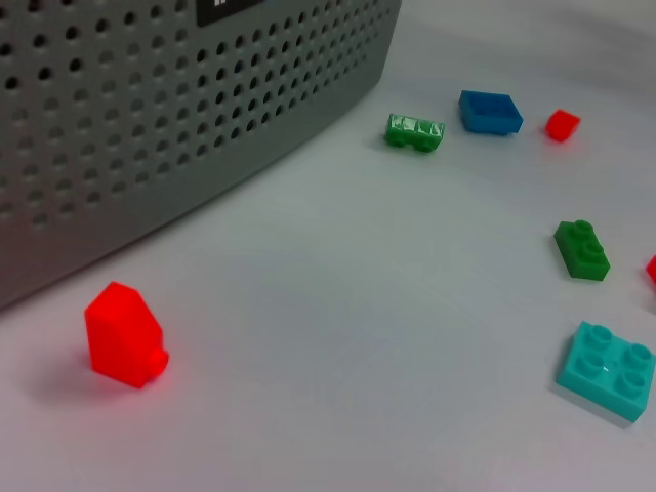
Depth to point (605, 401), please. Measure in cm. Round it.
24
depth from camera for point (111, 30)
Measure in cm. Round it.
20
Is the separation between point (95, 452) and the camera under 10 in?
Yes.
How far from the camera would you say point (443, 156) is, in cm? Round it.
36
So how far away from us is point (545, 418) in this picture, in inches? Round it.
9
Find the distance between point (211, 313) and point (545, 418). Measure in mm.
134
